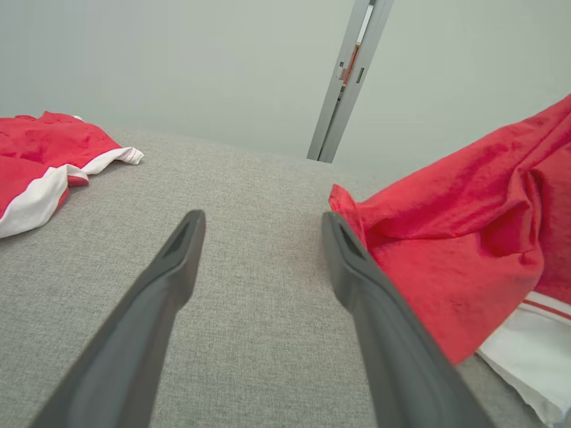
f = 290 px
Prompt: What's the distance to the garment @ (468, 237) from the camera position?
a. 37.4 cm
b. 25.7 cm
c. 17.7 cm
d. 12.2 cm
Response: b. 25.7 cm

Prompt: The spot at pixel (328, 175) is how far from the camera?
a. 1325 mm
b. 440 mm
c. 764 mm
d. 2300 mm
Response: b. 440 mm

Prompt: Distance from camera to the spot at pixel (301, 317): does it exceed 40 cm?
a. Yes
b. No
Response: b. No

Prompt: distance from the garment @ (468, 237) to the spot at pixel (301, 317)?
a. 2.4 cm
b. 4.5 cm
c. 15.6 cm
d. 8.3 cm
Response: c. 15.6 cm

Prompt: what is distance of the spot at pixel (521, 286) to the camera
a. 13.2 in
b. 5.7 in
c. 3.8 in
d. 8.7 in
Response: d. 8.7 in

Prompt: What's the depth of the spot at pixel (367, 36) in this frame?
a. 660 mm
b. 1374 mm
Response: a. 660 mm

